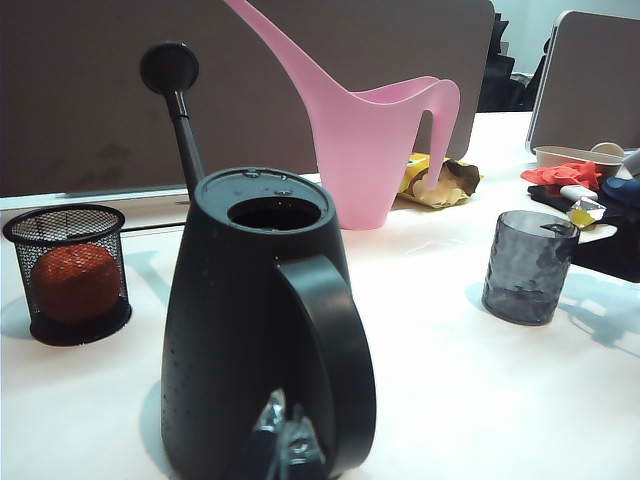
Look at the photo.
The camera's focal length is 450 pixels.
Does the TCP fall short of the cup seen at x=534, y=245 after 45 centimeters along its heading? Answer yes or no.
No
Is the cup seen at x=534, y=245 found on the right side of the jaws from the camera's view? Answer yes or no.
Yes
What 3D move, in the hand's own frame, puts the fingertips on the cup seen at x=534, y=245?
Right: 20.3 centimeters, down: 13.5 centimeters and forward: 31.6 centimeters
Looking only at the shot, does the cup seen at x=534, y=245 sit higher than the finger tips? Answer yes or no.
Yes
